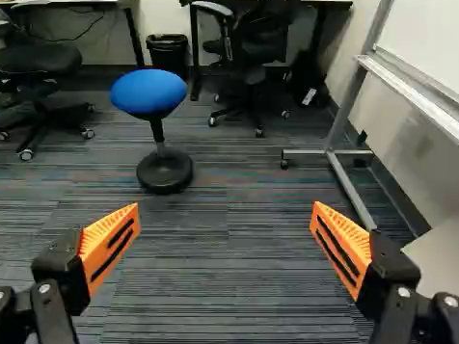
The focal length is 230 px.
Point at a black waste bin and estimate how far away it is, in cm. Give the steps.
Location: (167, 48)
Edges: (152, 58), (186, 56)
Size in pixels = √((186 − 152)² + (58 − 56)²) = 34 px
Physical size ≈ 32.9 cm
Distance from the camera = focal length × physical size ÷ size in pixels = 230 × 32.9 ÷ 34 = 222.6 cm
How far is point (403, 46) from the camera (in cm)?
81.2
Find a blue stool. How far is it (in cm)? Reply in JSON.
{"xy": [148, 93], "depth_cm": 92.1}
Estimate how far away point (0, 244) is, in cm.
104.7
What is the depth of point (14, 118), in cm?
183.6
